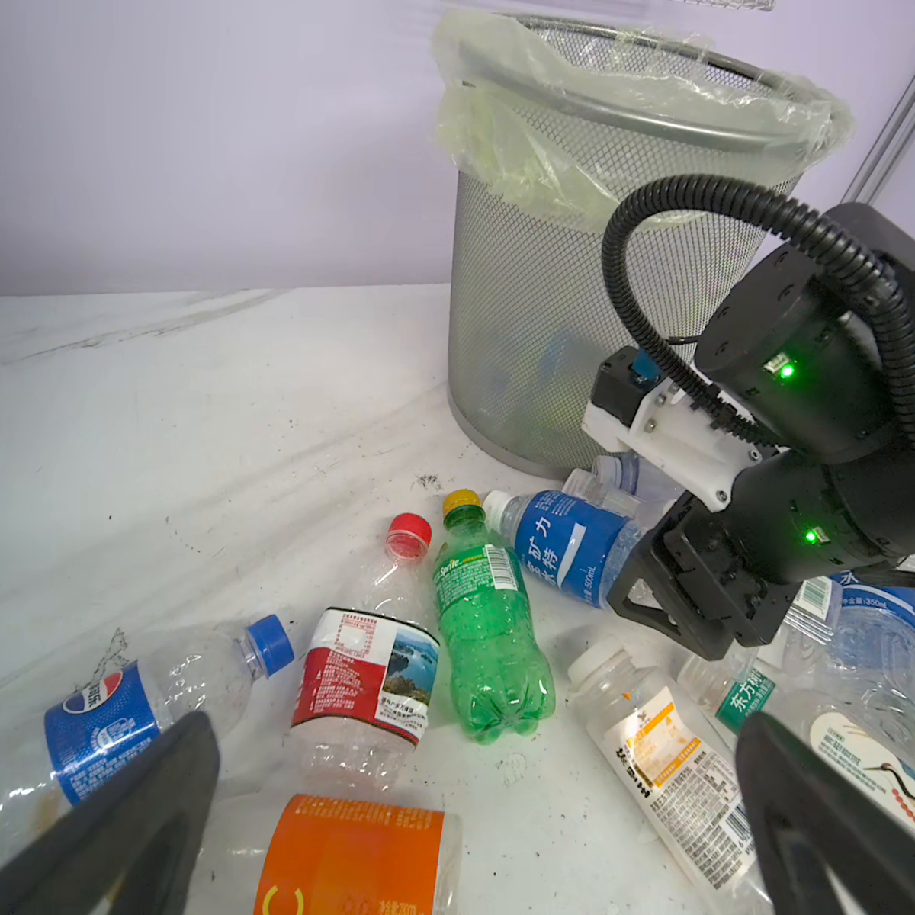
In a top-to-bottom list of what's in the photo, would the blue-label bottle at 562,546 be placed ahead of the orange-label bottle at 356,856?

Yes.

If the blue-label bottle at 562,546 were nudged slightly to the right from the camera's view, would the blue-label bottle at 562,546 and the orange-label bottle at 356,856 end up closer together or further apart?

Further apart.

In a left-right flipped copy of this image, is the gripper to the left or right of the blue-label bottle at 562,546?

Right.

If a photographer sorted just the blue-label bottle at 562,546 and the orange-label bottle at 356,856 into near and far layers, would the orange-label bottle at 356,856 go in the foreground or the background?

The foreground.

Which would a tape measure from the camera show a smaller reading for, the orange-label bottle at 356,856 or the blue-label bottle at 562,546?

The orange-label bottle.

